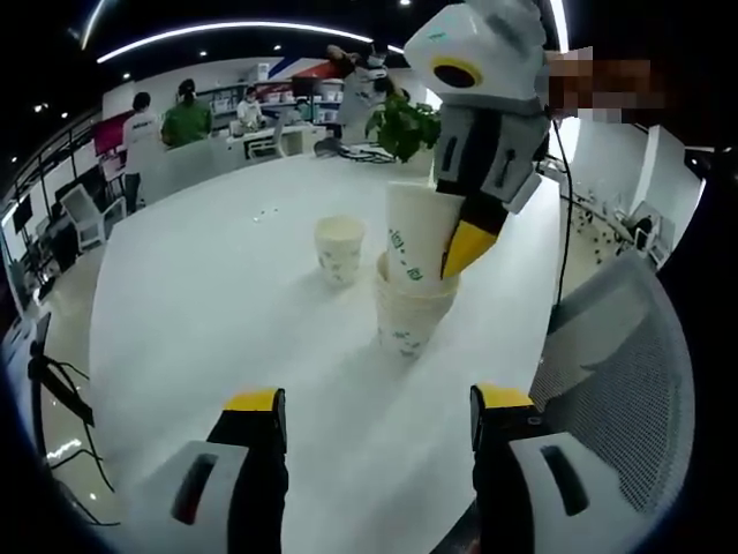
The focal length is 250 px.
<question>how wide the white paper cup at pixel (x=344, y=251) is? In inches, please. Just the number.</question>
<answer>2.2</answer>
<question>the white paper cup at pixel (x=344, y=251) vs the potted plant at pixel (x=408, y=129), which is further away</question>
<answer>potted plant</answer>
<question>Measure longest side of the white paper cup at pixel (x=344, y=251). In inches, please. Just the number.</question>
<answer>3.9</answer>
